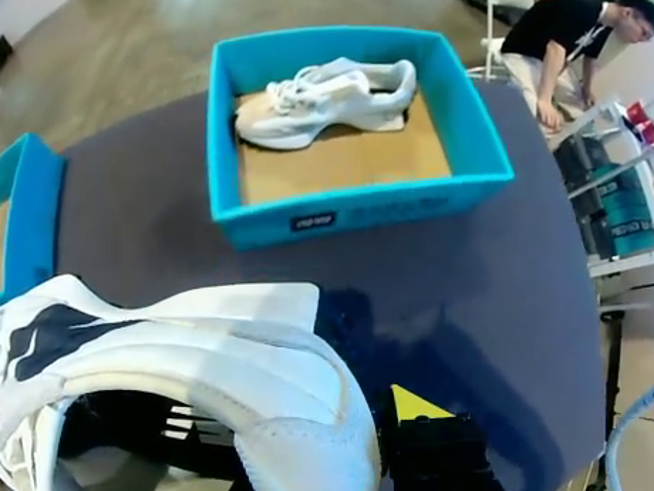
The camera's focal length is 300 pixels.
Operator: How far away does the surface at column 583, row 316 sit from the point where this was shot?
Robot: 44cm
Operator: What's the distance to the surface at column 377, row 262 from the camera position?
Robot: 44cm
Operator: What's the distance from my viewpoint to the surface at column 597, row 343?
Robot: 43cm
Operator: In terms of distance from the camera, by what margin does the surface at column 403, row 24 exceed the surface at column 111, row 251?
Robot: 128cm
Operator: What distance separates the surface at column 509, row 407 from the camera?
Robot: 39cm
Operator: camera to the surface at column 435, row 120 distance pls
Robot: 49cm
